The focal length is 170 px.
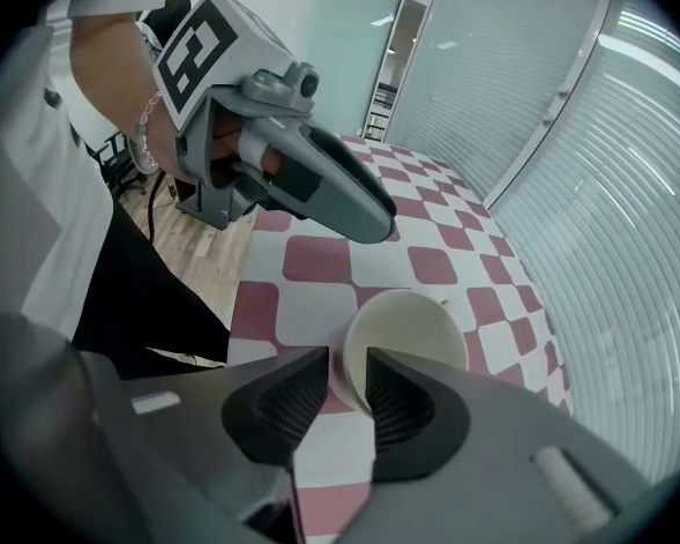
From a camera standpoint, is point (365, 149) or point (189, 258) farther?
point (189, 258)

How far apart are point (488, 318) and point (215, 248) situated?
1562mm

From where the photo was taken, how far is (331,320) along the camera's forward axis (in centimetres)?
20.5

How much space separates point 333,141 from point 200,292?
4.313ft

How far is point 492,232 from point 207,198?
59.8 cm

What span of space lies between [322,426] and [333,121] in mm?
2869

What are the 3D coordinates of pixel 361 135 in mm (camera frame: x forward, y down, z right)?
(2137, -1983, 302)

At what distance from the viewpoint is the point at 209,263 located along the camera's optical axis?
1123 millimetres

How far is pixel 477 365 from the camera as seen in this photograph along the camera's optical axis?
0.19m

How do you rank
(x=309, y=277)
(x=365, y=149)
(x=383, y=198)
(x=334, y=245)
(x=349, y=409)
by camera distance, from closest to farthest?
1. (x=383, y=198)
2. (x=349, y=409)
3. (x=309, y=277)
4. (x=334, y=245)
5. (x=365, y=149)

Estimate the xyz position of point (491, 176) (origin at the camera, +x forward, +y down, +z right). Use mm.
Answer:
(429, -324, 511)

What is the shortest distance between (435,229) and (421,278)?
146 mm

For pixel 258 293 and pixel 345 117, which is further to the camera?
pixel 345 117

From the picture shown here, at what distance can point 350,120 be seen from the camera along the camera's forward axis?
1956mm

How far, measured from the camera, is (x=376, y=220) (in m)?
0.10

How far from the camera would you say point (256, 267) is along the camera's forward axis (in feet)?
0.74

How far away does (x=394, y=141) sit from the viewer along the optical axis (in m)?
1.14

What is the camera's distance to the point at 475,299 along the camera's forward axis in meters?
0.25

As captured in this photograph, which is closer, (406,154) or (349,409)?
(349,409)

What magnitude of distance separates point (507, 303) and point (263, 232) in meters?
0.47

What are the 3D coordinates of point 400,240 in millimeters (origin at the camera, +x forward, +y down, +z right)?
(294, -55, 105)

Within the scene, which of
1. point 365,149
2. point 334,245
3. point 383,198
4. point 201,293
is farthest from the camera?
point 201,293

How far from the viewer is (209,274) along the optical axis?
108.6 centimetres
